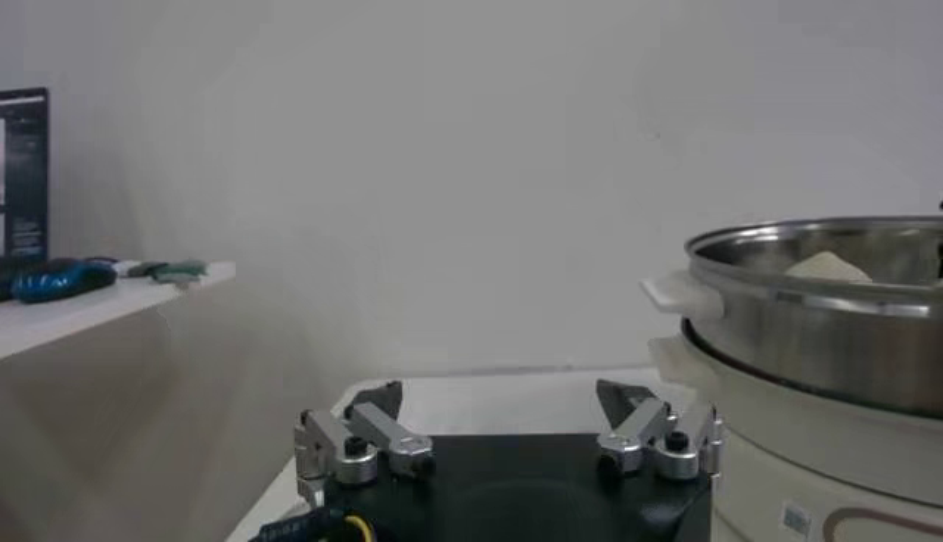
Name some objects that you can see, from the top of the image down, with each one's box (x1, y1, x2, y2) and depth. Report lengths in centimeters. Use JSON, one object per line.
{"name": "computer monitor", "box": [0, 88, 50, 281], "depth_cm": 62.7}
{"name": "stainless steel steamer basket", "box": [642, 217, 943, 418], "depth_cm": 25.9}
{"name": "white electric steamer pot", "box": [642, 217, 943, 542], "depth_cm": 28.0}
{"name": "blue black tool", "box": [12, 258, 116, 303], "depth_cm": 46.4}
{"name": "green gray object", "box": [150, 259, 206, 286], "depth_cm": 52.5}

